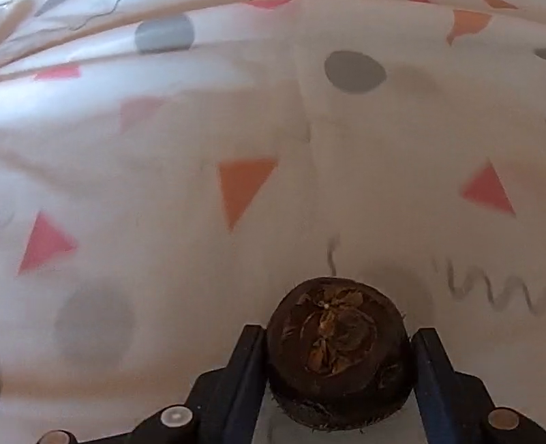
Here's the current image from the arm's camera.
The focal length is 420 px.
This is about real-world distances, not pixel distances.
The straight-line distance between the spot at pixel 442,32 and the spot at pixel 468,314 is one hundred fifty-three millimetres.
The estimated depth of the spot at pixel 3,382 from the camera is one hundred seventeen millimetres.
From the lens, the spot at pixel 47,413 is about one hundred thirteen millimetres away.
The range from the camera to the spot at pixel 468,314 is one hundred thirty-five millimetres.
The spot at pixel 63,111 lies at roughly one hundred seventy-eight millimetres from the camera.
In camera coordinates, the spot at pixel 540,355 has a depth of one hundred twenty-four millimetres.
